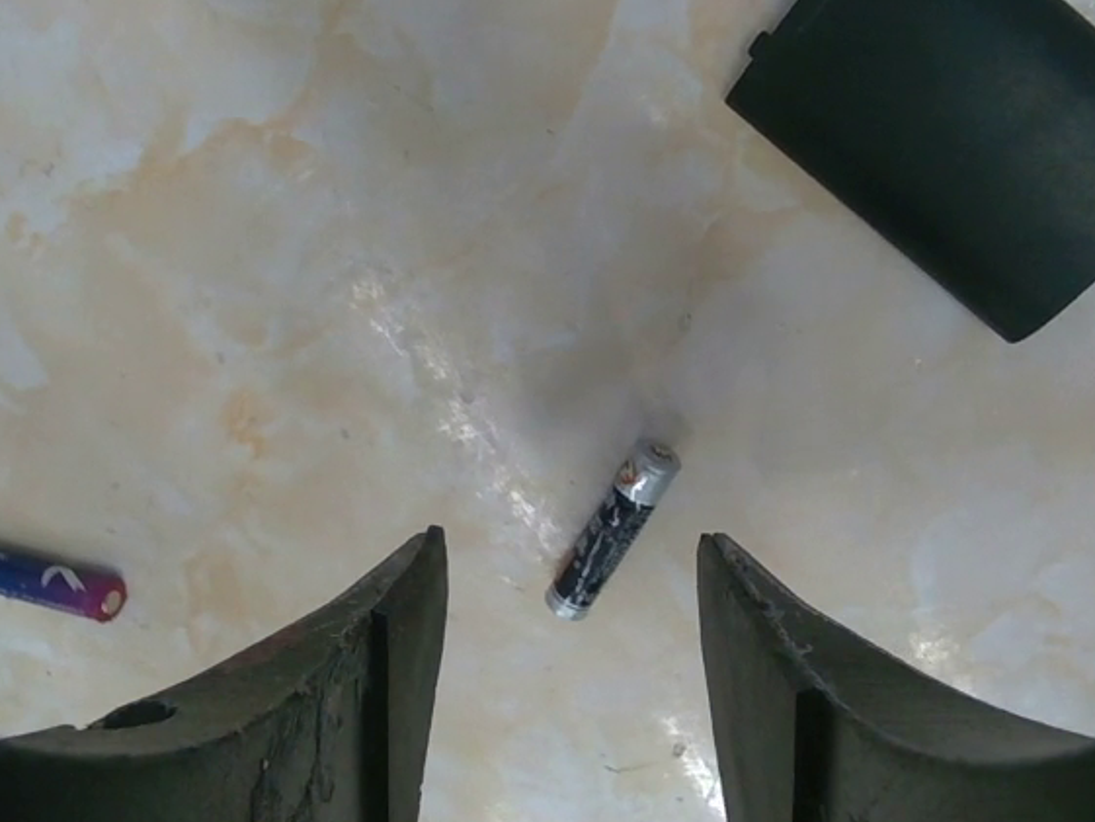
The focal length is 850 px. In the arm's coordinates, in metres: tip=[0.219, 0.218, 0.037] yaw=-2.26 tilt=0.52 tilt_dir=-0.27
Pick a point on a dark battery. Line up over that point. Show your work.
Dark battery: at (647, 469)
Spot straight below the gripper: (596, 498)
Error right in the image ≈ 0.009 m
Error up in the image ≈ 0.008 m
Image right, in the arm's axes = (cos(yaw), sin(yaw)) = (cos(-2.26), sin(-2.26)) = (-0.636, -0.772)
Image up, in the arm's axes = (-sin(yaw), cos(yaw)) = (0.772, -0.636)
Move = error right × image right + error up × image up = 0.009 × (-0.636, -0.772) + 0.008 × (0.772, -0.636) = (0.000, -0.012) m
Goal = tip + move = (0.219, 0.218) + (0.000, -0.012) = (0.219, 0.206) m
Length of the move = √(0.000² + (-0.012)²) = 0.012 m
Already lined up (within 0.02 m)? 0.012 < 0.02, so yes
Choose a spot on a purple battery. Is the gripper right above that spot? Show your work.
Purple battery: at (84, 590)
Spot straight below the gripper: (596, 498)
Error right in the image ≈ -0.126 m
Error up in the image ≈ -0.038 m
Image right, in the arm's axes = (cos(yaw), sin(yaw)) = (cos(-2.26), sin(-2.26)) = (-0.636, -0.772)
Image up, in the arm's axes = (-sin(yaw), cos(yaw)) = (0.772, -0.636)
Move = error right × image right + error up × image up = -0.126 × (-0.636, -0.772) + (-0.038) × (0.772, -0.636) = (0.051, 0.121) m
Goal = tip + move = (0.219, 0.218) + (0.051, 0.121) = (0.270, 0.339) m
Length of the move = √(0.051² + 0.121²) = 0.131 m
Lined up (within 0.02 m)? 0.131 ≥ 0.02, so no
